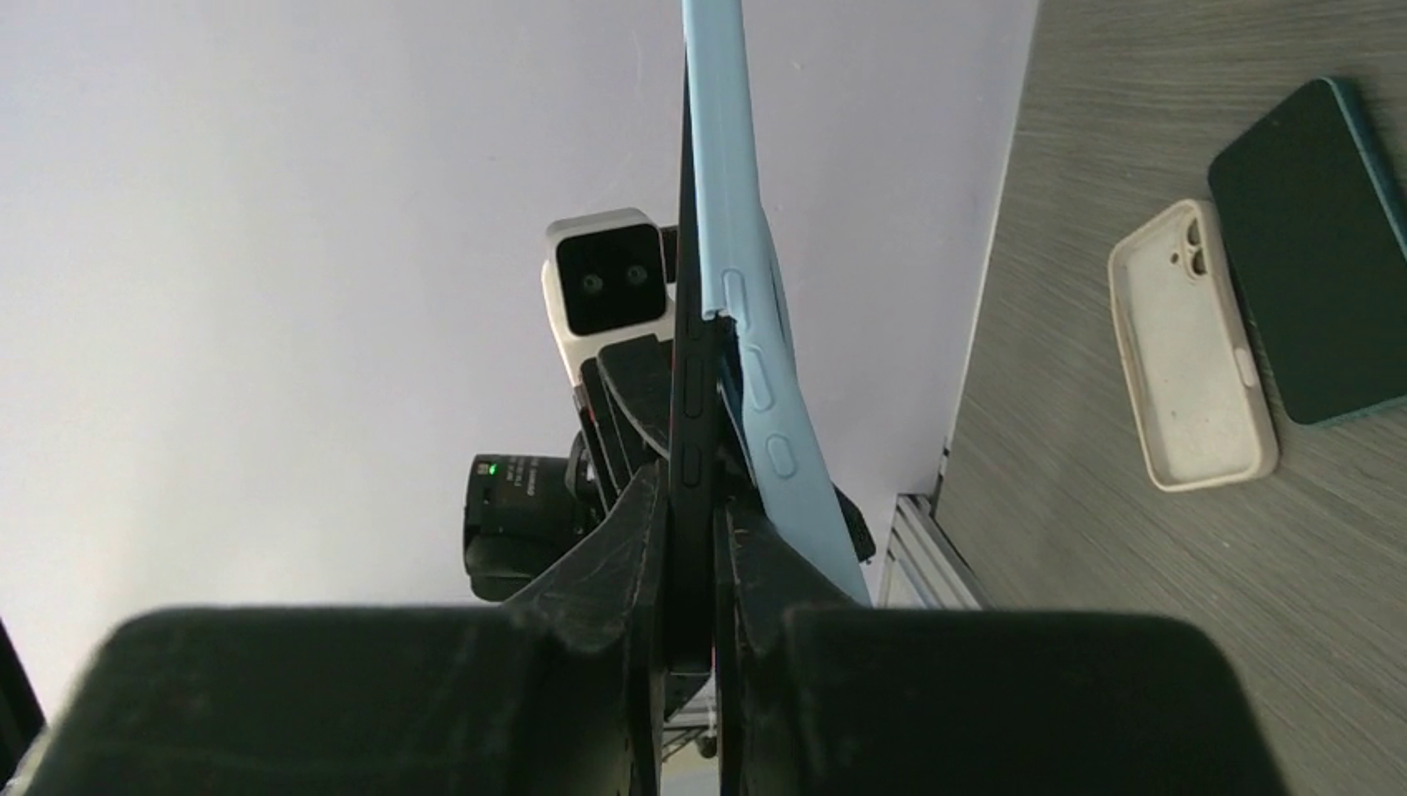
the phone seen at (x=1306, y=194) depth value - 31.6 cm
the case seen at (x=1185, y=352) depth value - 38.8 cm
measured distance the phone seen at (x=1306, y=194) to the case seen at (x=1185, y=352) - 9.7 cm
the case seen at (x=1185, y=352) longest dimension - 15.4 cm
